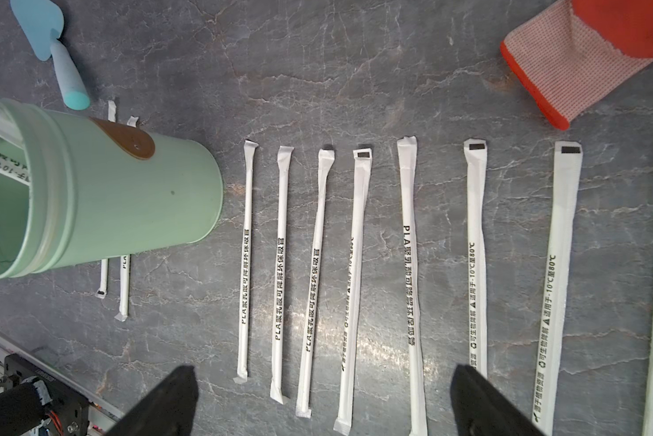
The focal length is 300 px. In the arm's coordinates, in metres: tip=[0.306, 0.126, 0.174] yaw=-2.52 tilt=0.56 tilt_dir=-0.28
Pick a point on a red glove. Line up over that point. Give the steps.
Red glove: at (639, 7)
Spot straight below the gripper: (393, 276)
Error right in the picture ≈ 0.141 m
Error up in the picture ≈ 0.163 m
Picture right, in the arm's axes = (cos(yaw), sin(yaw)) = (cos(-2.52), sin(-2.52)) = (-0.813, -0.582)
Picture up, in the arm's axes = (-sin(yaw), cos(yaw)) = (0.582, -0.813)
Move = error right * picture right + error up * picture up = 0.141 * (-0.813, -0.582) + 0.163 * (0.582, -0.813) = (-0.020, -0.215) m
Goal = tip + move = (0.306, 0.126) + (-0.020, -0.215) = (0.286, -0.089) m
Length of the move = sqrt((-0.020)^2 + (-0.215)^2) = 0.216 m
Lined up before moving (within 0.02 m)? 0.216 >= 0.02, so no
